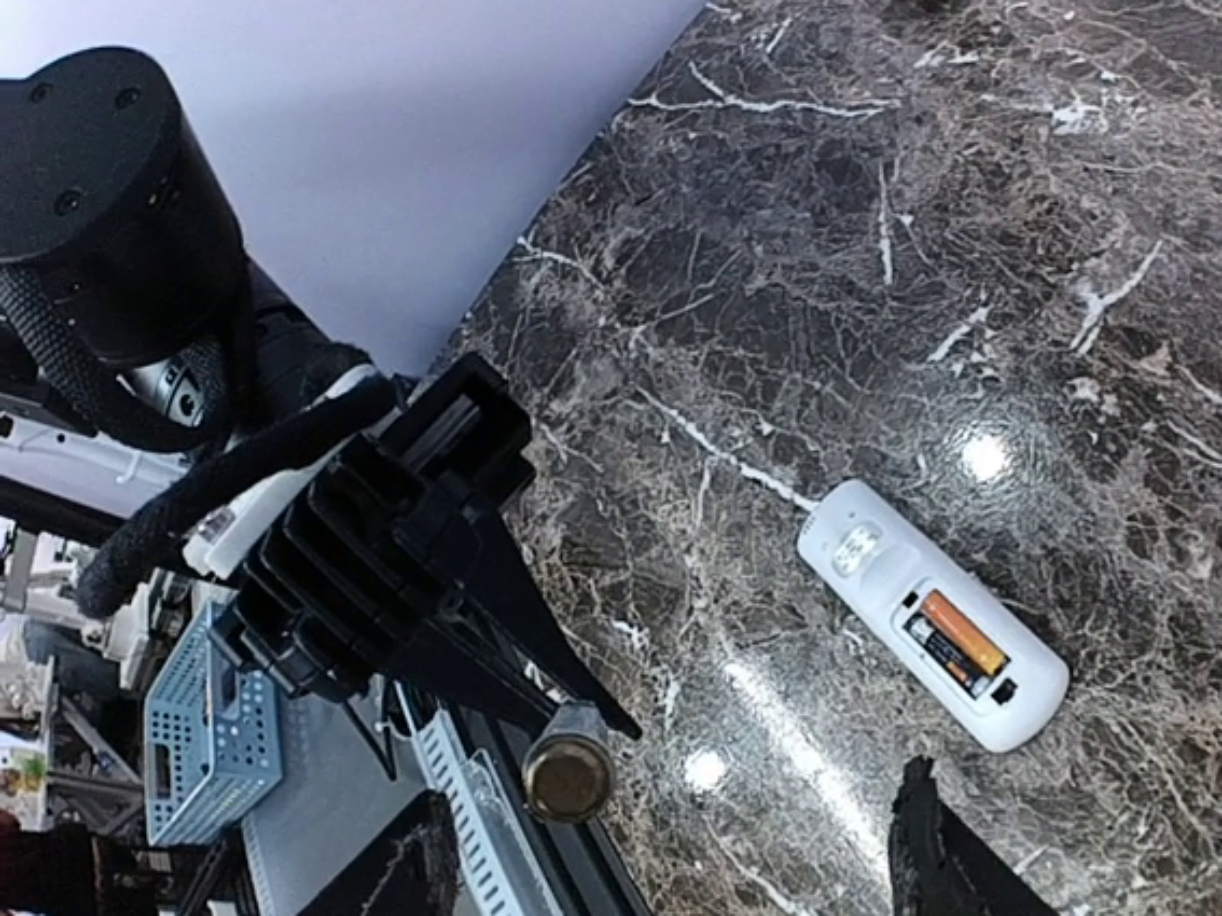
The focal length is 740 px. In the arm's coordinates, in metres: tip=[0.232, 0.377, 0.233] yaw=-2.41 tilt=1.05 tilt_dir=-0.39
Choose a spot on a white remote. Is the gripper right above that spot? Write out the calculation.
White remote: at (988, 669)
Going straight down, the gripper lands at: (1015, 777)
Gap right in the picture ≈ -0.002 m
Gap up in the picture ≈ 0.044 m
Picture right, in the arm's axes = (cos(yaw), sin(yaw)) = (cos(-2.41), sin(-2.41)) = (-0.744, -0.668)
Picture up, in the arm's axes = (-sin(yaw), cos(yaw)) = (0.668, -0.744)
Move = gap right * picture right + gap up * picture up = -0.002 * (-0.744, -0.668) + 0.044 * (0.668, -0.744) = (0.031, -0.031) m
New position = tip + move = (0.232, 0.377) + (0.031, -0.031) = (0.263, 0.346) m
Length of the move = sqrt(0.031^2 + (-0.031)^2) = 0.044 m
Lined up (within 0.02 m)? 0.044 >= 0.02, so no
